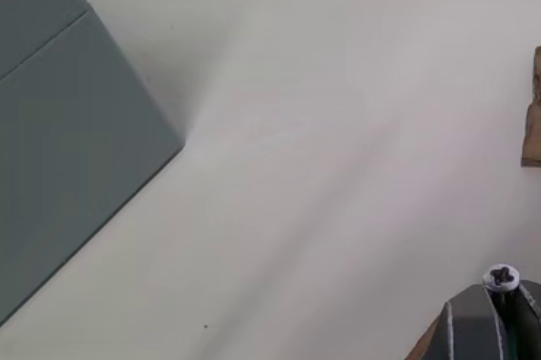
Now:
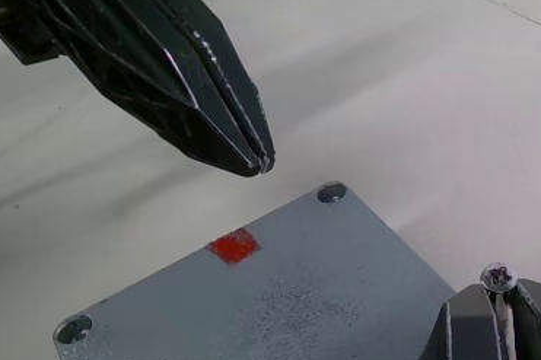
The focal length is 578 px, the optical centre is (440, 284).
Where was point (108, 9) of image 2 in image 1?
out of view
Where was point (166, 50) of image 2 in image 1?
out of view
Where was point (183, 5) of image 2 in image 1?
out of view
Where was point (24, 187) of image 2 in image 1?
out of view
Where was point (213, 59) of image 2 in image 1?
out of view
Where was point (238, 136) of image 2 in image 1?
out of view
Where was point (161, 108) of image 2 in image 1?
out of view
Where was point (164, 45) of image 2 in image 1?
out of view
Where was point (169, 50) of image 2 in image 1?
out of view
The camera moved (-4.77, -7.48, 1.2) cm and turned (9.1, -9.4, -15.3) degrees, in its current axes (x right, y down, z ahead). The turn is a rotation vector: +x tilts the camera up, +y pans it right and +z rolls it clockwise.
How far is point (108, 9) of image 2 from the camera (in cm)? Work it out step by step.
Match in image 1: out of view, so can't triangulate
Estimated depth ≈ 11.9 cm
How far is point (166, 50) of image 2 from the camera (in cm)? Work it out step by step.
Match in image 1: out of view, so can't triangulate
Estimated depth ≈ 11.8 cm
